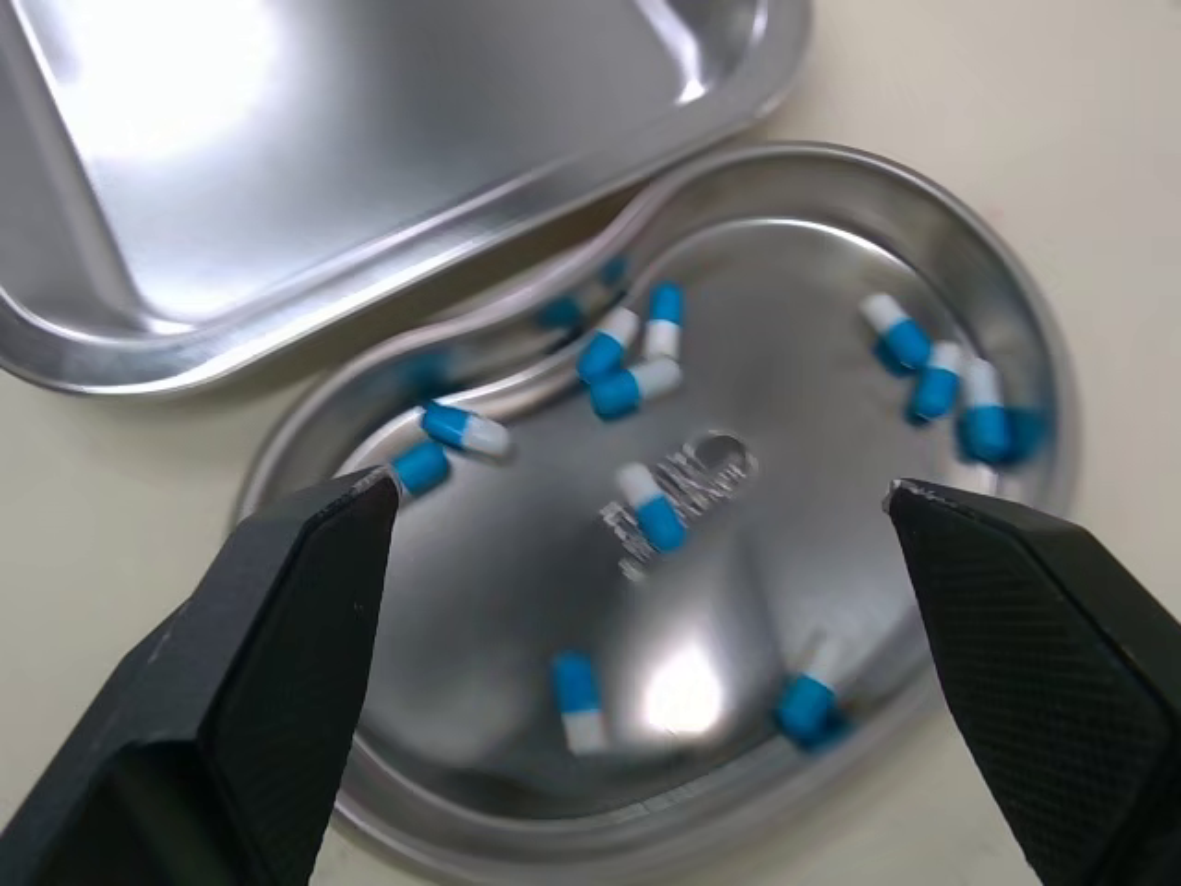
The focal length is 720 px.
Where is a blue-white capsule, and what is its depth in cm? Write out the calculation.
Location: (604, 351)
Edges: (586, 381), (632, 312)
Size in pixels = √((632 − 586)² + (381 − 312)²) = 83 px
True size ≈ 2.0 cm
Depth = focal length × true size ÷ size in pixels = 720 × 2.0 ÷ 83 = 17.3 cm
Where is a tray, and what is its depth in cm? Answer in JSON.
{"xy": [513, 571], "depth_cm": 15.4}
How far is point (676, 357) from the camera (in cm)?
16.7
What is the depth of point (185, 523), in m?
0.16
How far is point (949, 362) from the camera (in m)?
0.16
